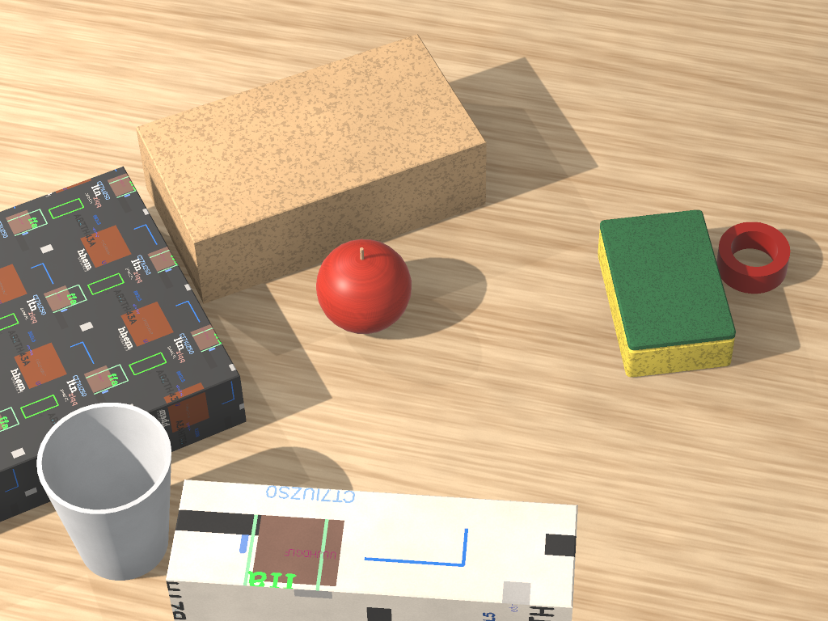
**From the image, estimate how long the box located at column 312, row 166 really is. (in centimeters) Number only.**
22

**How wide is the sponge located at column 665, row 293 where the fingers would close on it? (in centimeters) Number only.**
8

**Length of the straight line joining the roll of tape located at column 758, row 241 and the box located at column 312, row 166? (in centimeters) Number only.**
31

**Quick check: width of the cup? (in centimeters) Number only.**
7

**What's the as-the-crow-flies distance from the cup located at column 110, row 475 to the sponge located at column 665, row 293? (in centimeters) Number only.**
39

